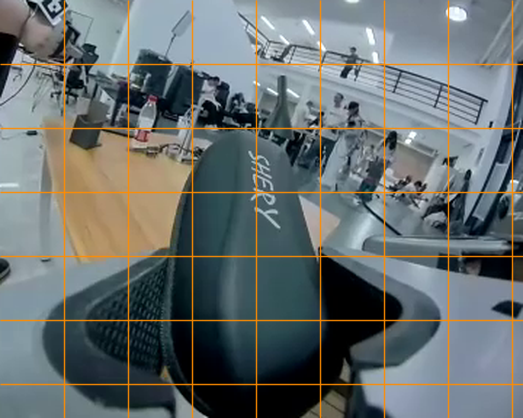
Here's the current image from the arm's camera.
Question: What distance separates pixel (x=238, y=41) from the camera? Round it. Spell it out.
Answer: four hundred thirty centimetres

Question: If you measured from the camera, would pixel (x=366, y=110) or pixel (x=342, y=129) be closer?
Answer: pixel (x=342, y=129)

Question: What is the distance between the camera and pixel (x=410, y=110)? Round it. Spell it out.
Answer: four hundred ninety-nine centimetres

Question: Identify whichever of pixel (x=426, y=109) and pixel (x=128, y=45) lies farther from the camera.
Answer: pixel (x=426, y=109)

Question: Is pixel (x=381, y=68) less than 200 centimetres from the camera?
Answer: no

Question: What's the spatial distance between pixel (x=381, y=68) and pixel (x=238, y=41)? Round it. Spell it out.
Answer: four hundred thirteen centimetres

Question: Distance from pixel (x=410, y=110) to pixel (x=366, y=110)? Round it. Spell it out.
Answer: one hundred twenty-three centimetres

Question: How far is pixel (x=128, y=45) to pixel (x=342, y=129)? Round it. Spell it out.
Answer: three hundred seventy-two centimetres

